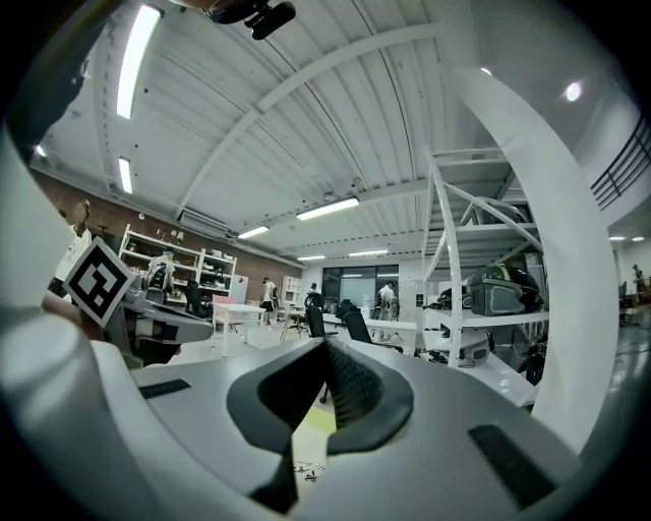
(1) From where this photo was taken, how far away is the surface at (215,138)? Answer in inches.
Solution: approximately 55.6in
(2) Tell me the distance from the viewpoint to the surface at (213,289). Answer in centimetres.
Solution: approximately 353.3cm
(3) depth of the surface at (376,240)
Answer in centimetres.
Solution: approximately 425.5cm
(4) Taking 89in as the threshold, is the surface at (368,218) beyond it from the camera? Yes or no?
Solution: yes
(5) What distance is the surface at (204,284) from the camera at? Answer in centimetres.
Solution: approximately 339.6cm
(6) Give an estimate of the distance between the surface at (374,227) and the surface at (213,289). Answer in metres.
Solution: approximately 4.566m
